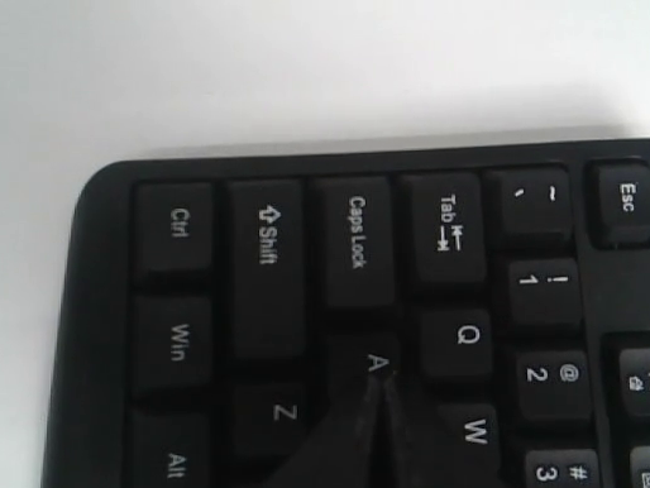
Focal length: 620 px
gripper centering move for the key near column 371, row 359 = left: 0.002 metres / up: 0.015 metres
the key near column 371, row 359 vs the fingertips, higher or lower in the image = higher
